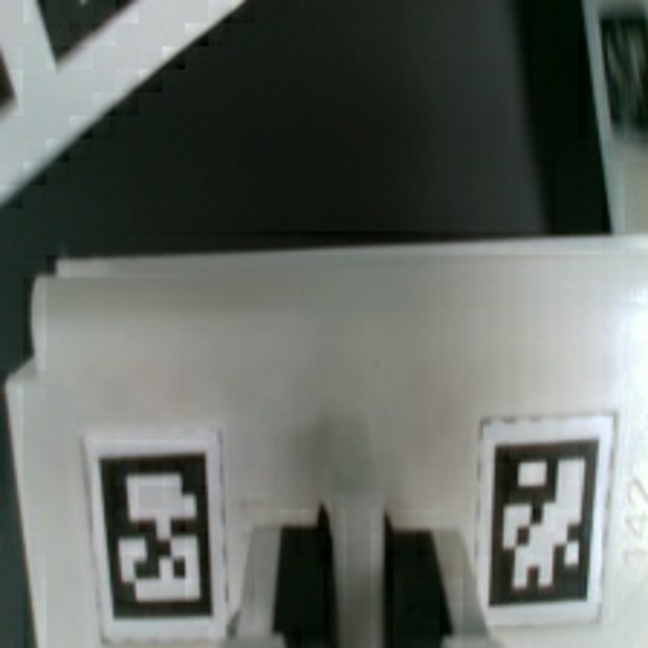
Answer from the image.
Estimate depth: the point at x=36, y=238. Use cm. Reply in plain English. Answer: I'd say 14.3 centimetres.
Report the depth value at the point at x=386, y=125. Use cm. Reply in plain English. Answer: It's 13.6 centimetres away.
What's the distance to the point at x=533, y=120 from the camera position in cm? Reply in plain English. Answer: I'd say 13.6 centimetres.
